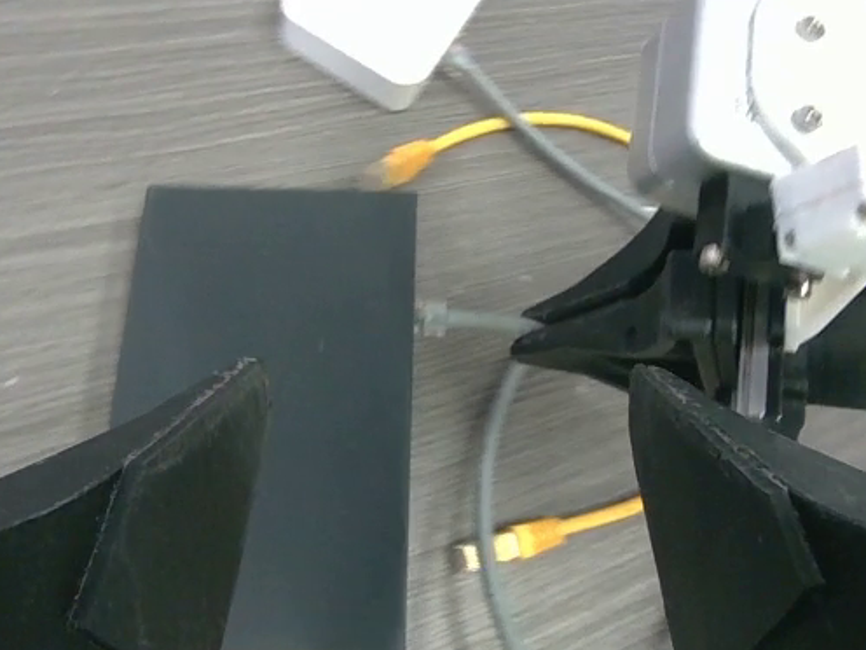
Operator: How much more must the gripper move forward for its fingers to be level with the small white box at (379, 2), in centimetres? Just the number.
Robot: 23.3
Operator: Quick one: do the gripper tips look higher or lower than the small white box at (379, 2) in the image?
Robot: lower
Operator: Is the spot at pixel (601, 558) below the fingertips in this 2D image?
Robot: yes
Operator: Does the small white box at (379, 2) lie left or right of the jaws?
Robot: left
